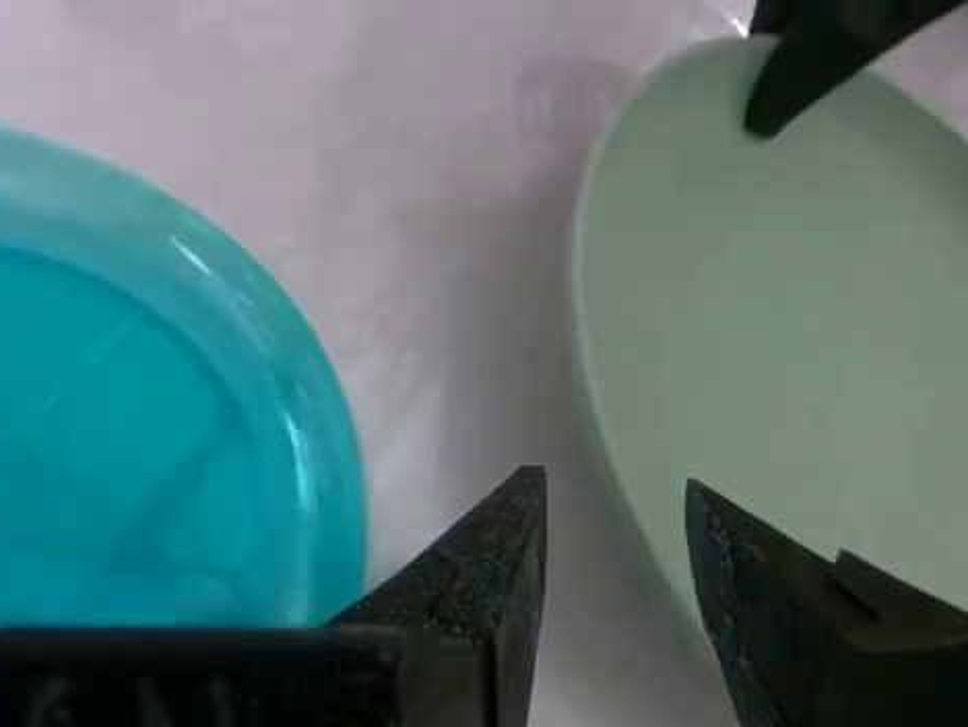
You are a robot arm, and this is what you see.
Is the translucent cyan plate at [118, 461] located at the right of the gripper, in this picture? No
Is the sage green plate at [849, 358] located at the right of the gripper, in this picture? Yes
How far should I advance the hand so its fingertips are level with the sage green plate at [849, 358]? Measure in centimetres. Roughly 10.4 centimetres.
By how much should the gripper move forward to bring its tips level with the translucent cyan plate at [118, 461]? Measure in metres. 0.016 metres or so.
